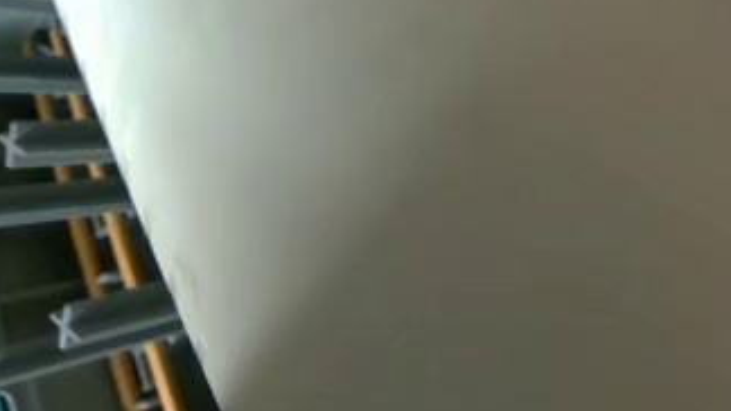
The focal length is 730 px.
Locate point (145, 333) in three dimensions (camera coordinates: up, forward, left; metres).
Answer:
(-0.037, 0.208, 0.063)

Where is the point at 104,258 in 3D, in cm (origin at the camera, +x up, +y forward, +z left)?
(-2.2, 30.3, 11.0)

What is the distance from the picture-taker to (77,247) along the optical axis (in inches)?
11.95

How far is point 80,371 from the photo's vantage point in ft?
0.950

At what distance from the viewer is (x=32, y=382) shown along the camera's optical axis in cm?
27.5

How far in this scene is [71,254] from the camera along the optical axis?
310mm

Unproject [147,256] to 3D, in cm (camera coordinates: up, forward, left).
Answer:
(-2.0, 28.7, 8.7)

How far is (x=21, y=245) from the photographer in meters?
0.294

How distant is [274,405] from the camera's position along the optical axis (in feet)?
0.247

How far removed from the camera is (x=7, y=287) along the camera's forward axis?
0.284 meters

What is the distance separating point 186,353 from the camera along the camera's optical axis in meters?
0.281

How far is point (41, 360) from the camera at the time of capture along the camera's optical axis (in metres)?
0.230
